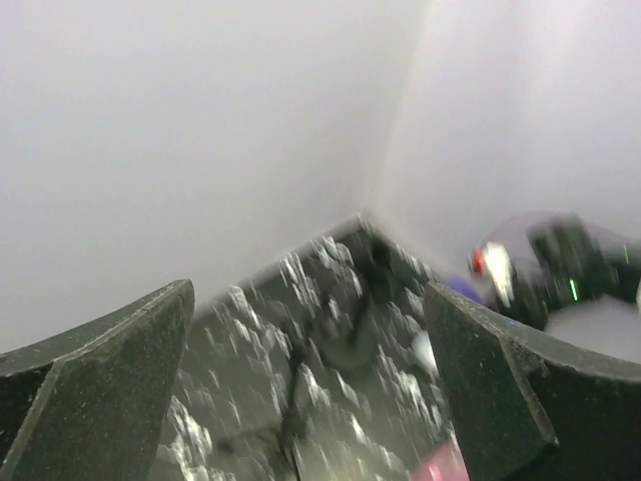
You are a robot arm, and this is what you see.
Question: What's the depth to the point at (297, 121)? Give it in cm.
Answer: 65.5 centimetres

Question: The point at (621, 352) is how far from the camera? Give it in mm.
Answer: 677 millimetres

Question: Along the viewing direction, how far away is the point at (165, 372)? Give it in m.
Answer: 0.122 metres

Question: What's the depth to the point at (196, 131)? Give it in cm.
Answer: 53.1 centimetres

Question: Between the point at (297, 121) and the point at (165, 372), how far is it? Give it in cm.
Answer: 58.7 centimetres

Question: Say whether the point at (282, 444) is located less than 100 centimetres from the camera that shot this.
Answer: Yep

